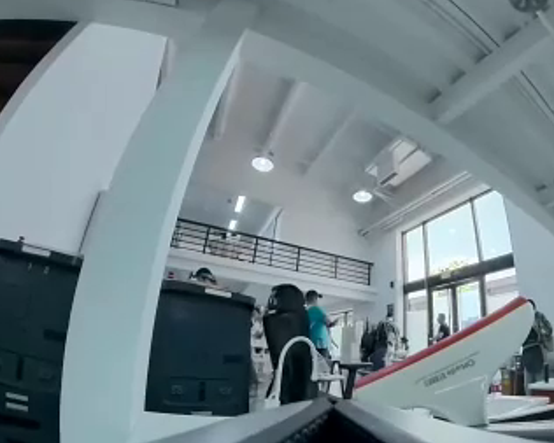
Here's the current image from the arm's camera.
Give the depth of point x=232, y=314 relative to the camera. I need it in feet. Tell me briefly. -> I'd say 4.1ft.
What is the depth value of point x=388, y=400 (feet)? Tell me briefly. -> 0.5ft, roughly.
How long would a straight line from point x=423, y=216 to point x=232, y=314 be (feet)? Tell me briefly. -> About 21.7ft.
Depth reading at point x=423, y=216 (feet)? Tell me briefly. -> Approximately 20.9ft.
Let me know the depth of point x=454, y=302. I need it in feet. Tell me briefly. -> It's about 16.4ft away.
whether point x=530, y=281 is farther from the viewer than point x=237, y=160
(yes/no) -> no
